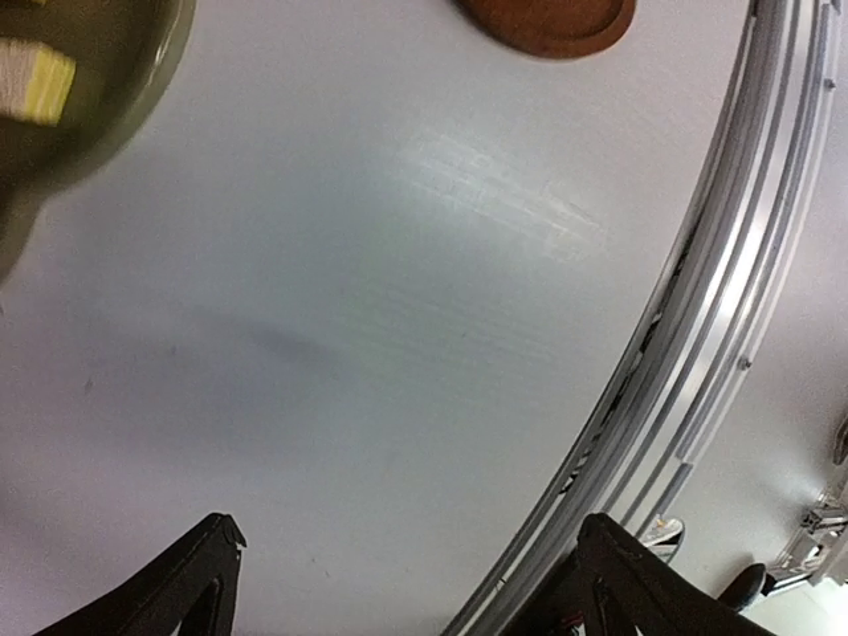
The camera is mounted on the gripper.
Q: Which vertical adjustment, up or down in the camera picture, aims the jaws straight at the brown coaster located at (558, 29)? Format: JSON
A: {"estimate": "up"}
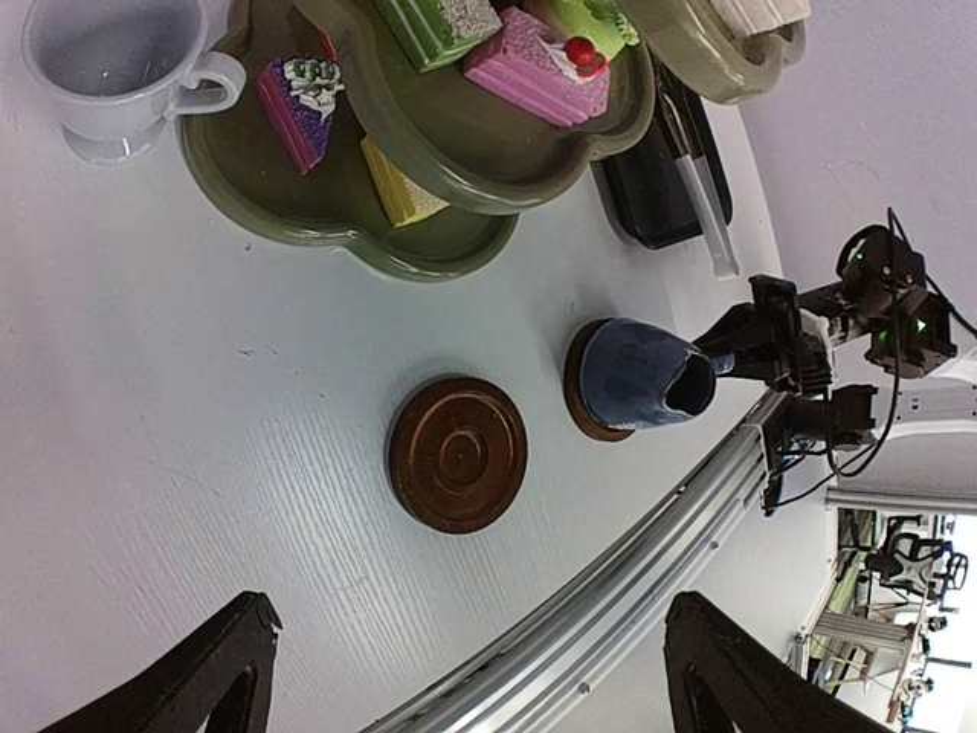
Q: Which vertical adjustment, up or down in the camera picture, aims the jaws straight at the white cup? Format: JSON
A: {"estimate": "up"}
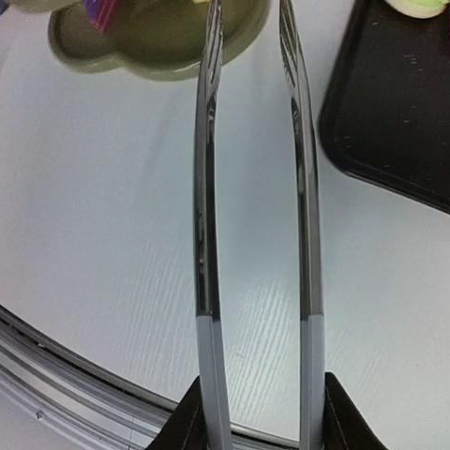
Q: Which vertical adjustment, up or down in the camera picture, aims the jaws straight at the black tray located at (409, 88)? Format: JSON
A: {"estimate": "up"}
